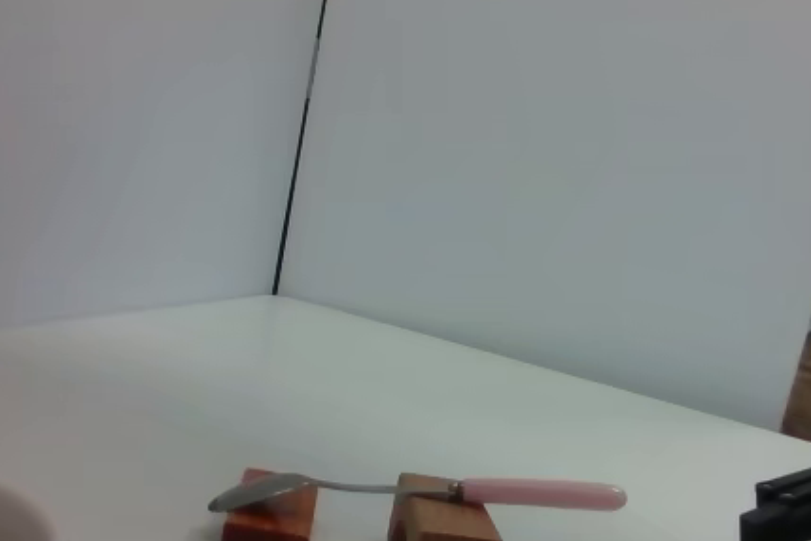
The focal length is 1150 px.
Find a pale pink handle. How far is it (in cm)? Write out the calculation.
Location: (551, 494)
Edges: (463, 492), (626, 497)
Apparent span = √((626 - 463)² + (497 - 492)²) = 163 px
True span ≈ 5.9 cm
Depth = focal length · true span / apparent span = 1150 · 5.9 / 163 = 41.6 cm
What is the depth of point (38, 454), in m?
0.472
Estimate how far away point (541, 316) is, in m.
0.839
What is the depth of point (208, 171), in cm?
78.3
